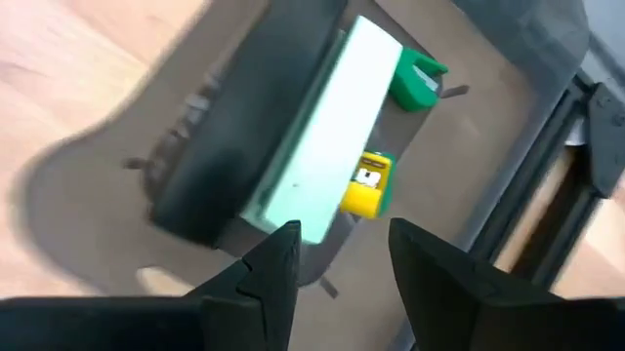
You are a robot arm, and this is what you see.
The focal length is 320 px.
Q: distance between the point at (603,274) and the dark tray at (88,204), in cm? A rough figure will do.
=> About 36 cm.
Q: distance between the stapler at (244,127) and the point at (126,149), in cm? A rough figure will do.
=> About 8 cm.
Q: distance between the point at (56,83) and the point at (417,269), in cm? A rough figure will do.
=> About 18 cm.
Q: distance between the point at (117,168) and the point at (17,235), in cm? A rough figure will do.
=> About 5 cm.
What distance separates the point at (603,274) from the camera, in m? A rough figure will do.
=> About 0.25 m.
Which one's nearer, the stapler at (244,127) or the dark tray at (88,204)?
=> The stapler.
